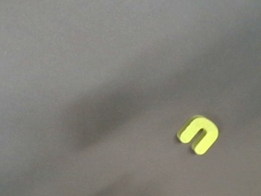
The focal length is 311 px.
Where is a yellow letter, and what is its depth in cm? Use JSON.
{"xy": [209, 129], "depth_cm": 21.9}
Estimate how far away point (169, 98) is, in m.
0.22
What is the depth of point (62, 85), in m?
0.22
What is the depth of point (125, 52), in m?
0.21
